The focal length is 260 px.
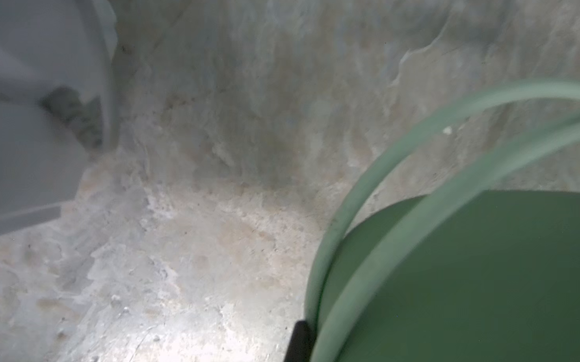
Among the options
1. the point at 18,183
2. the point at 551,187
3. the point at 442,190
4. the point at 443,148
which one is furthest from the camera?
the point at 551,187

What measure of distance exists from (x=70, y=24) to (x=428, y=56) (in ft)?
0.637

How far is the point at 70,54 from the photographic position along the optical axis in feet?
0.268

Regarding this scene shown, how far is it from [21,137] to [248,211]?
0.099m

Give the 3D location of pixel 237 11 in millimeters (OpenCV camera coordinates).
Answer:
(-28, -87, 149)

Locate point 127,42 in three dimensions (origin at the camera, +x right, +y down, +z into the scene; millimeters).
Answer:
(-79, -64, 138)

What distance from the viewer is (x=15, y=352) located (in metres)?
0.138

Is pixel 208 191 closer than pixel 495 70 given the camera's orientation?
Yes

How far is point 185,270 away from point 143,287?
0.071 feet

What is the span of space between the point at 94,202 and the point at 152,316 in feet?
0.210

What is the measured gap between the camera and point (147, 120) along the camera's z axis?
143 millimetres

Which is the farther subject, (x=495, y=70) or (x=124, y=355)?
(x=495, y=70)

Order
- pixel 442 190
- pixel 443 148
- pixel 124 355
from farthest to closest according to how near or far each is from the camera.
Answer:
pixel 443 148 → pixel 124 355 → pixel 442 190

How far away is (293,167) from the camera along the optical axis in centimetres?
16.4

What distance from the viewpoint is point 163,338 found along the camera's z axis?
0.504 feet

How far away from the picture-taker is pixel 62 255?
139 mm

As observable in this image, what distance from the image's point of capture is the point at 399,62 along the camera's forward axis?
0.176 meters

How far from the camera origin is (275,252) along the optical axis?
165 mm

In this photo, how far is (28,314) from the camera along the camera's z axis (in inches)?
5.42

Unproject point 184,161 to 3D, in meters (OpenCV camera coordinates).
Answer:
(-0.056, -0.010, 0.149)

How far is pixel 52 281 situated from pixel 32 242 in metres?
0.020

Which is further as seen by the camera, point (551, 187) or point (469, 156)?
point (551, 187)

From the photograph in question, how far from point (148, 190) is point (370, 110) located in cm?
13.9
